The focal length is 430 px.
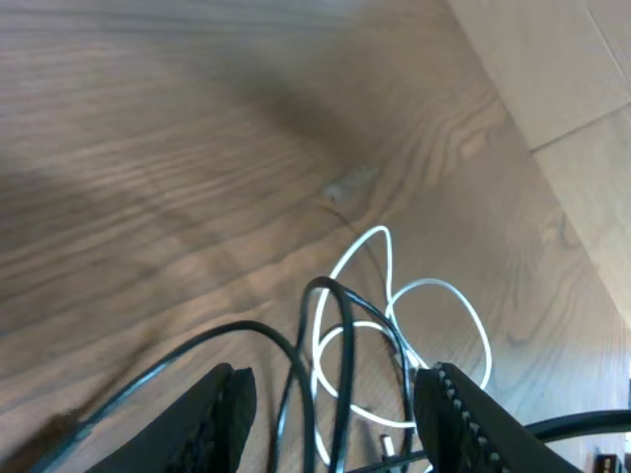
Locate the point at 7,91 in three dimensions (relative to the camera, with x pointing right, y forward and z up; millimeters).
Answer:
(-153, 218, 72)

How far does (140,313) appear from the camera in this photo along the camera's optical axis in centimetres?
22.0

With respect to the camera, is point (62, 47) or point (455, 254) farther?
point (455, 254)

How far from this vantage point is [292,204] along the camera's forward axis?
1.036ft

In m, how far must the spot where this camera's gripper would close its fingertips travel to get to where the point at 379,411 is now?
0.225

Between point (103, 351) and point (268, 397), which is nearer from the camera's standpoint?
point (103, 351)

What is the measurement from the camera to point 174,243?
246 mm

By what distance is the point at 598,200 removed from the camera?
0.701 metres

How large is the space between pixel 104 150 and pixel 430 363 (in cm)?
28.6

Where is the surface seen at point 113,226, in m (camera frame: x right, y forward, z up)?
(-0.105, 0.227, 0.005)

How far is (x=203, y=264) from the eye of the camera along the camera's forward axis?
0.253m

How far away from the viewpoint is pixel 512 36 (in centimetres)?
68.8

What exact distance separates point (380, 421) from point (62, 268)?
21.9 centimetres

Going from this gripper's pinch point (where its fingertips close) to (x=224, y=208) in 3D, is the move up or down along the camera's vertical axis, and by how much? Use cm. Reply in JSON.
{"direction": "up", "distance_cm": 5.2}

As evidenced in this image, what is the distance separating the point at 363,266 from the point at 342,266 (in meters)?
0.024

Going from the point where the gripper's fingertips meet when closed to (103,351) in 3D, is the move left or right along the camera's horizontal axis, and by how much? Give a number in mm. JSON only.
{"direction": "left", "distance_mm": 103}

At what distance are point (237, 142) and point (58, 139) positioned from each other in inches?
4.36

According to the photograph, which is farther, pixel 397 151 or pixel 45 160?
pixel 397 151

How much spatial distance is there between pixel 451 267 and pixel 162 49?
31.9 centimetres

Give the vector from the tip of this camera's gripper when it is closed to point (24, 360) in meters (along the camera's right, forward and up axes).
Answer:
(-0.126, 0.088, -0.018)

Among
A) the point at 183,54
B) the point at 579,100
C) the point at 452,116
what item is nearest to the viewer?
the point at 183,54

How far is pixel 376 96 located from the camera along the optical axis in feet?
1.486

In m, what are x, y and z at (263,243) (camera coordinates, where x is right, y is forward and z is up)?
(-0.034, 0.286, -0.005)

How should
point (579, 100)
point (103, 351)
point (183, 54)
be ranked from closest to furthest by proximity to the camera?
point (103, 351) < point (183, 54) < point (579, 100)

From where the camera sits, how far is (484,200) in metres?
0.535

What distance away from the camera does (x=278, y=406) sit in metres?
0.250

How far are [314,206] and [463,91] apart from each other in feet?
1.360
